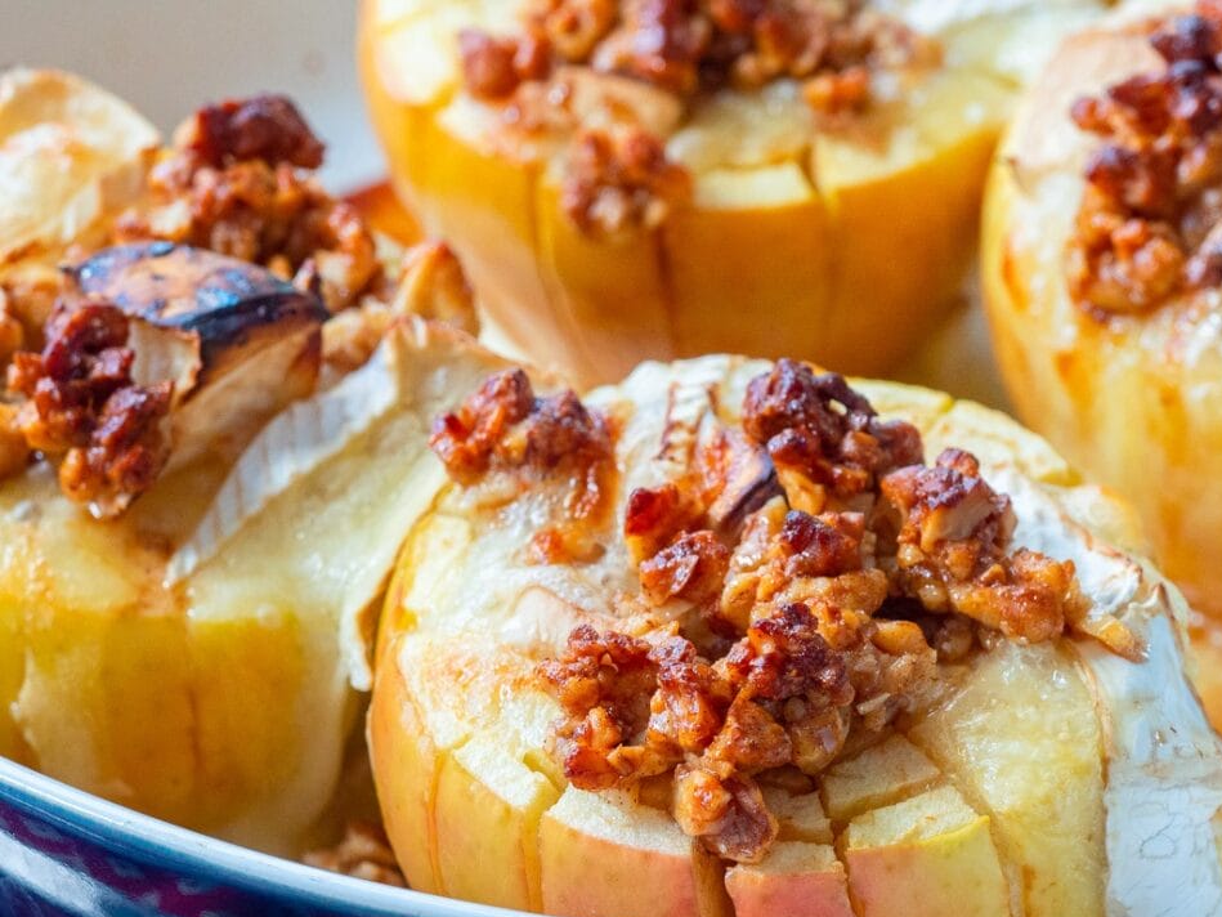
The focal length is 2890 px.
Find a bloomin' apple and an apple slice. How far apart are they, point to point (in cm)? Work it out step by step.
Bloomin' apple: pixel (851, 840), depth ≈ 26.3 cm
Apple slice: pixel (627, 867), depth ≈ 26.4 cm
Difference across the image ≈ 2.1 cm
Depth difference = 26.4 - 26.3 = 0.1 cm
Total distance = √(difference across the image² + depth difference²) = √(2.1² + 0.1²) = 2.1 cm
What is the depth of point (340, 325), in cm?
31.1
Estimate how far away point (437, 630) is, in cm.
28.5
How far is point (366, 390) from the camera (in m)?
0.307
